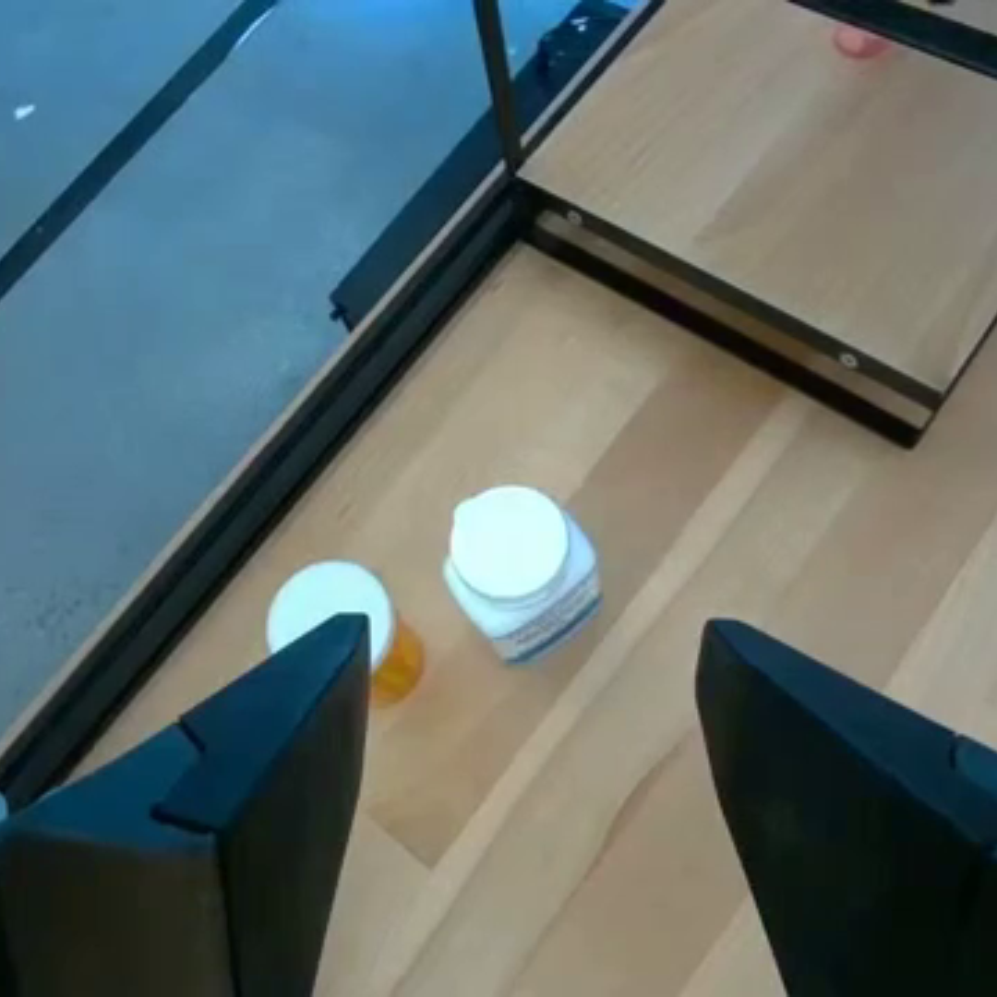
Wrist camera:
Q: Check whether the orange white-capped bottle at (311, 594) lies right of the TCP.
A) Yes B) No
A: B)
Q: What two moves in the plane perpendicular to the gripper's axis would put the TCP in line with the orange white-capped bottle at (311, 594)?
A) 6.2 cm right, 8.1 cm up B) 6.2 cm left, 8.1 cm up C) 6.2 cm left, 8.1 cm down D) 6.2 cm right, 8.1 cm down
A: C)
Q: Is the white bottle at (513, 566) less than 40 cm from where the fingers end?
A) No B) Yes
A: B)
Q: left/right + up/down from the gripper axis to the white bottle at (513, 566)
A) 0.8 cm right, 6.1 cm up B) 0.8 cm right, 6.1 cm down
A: B)
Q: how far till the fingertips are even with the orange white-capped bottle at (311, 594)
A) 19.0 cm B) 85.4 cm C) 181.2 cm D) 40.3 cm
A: A)
